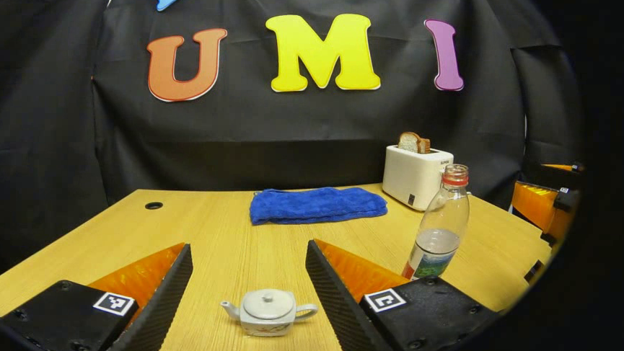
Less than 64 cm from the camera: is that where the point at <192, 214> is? yes
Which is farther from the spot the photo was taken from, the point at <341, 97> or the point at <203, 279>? point at <341, 97>
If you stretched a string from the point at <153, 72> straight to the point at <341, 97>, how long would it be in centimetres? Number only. 64
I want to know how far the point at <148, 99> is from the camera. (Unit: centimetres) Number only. 57
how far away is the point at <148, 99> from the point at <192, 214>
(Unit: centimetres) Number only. 47
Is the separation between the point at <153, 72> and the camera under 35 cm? no
